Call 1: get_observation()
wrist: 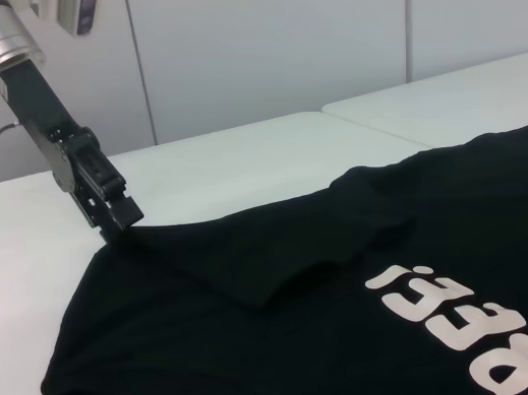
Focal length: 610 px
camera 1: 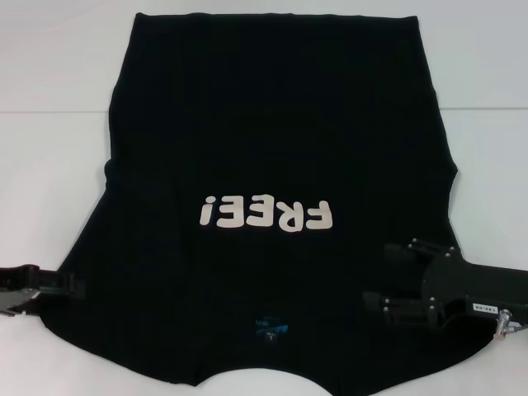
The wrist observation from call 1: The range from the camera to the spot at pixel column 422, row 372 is 32.3 centimeters.
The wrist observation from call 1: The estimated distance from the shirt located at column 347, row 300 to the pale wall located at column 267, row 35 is 58.0 centimeters.
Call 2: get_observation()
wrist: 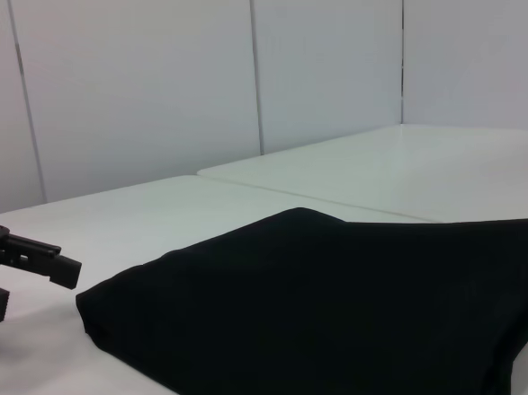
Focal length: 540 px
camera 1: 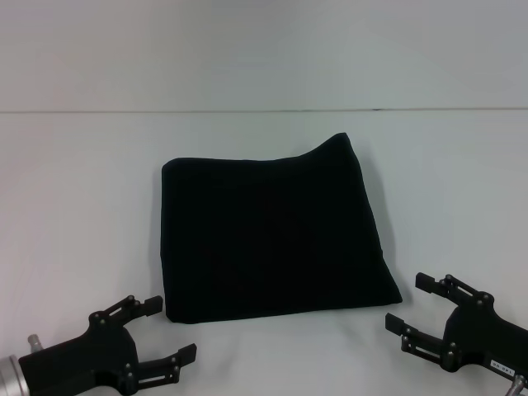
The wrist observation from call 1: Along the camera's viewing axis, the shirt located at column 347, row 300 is 40.1 centimeters out.
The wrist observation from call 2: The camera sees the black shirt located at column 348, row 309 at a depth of 38.5 centimeters.
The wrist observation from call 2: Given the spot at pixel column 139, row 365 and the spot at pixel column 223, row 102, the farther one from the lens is the spot at pixel column 223, row 102.
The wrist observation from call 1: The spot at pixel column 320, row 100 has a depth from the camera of 95.6 centimeters.
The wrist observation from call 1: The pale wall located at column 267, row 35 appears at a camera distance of 89.3 centimeters.
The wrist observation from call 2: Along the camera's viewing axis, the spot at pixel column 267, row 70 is 104.5 centimeters out.
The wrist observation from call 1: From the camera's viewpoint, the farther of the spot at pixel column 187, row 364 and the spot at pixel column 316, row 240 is the spot at pixel column 316, row 240.
